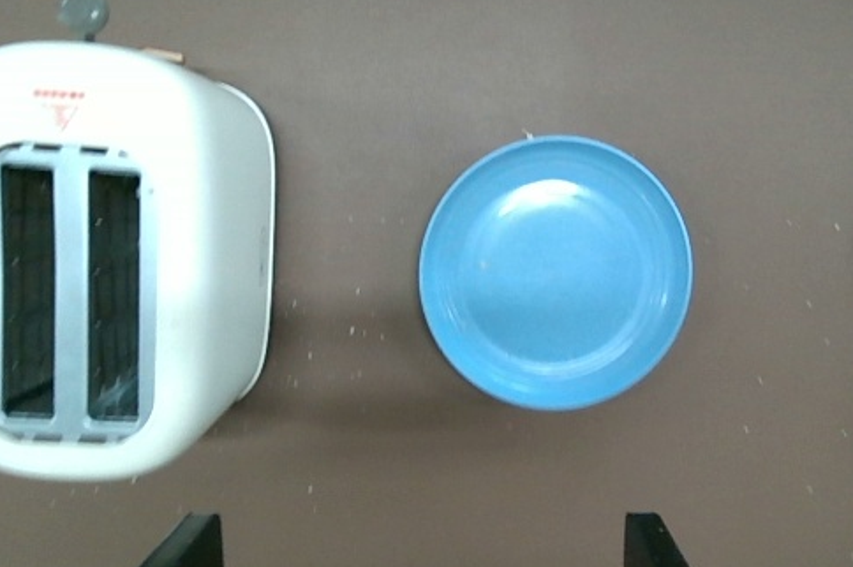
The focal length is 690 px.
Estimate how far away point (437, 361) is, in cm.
51.8
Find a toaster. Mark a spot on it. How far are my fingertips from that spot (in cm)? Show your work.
Where the fingertips would meet: at (426, 527), depth ≈ 16.4 cm
Toaster: at (101, 284), depth ≈ 35.2 cm
Ahead = object depth − fingertip depth = 35.2 − 16.4 = 18.8 cm
Right of the fingertips ≈ -18.1 cm
Down from the fingertips ≈ -5.5 cm
Straight-line distance = √(ahead² + right² + down²) = √(18.8² + (-18.1)² + (-5.5)²) = 26.7 cm
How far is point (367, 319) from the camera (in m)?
0.51
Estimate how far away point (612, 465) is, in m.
0.54
